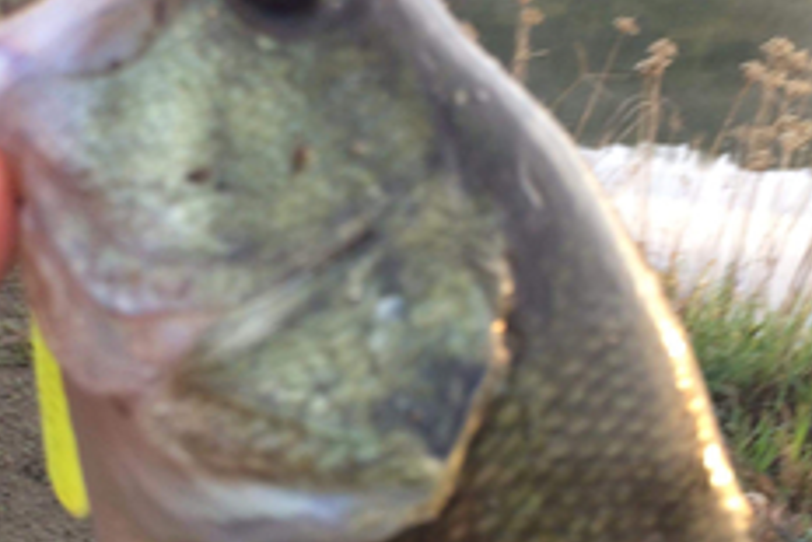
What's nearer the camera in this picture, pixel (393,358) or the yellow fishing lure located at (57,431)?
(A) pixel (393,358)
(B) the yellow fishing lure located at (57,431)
A
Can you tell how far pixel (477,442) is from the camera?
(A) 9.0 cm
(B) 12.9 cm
B
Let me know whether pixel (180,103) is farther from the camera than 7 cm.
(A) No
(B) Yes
B
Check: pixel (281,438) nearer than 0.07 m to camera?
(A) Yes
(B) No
B
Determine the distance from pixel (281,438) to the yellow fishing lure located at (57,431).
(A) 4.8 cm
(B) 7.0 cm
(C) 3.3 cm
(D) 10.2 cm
C
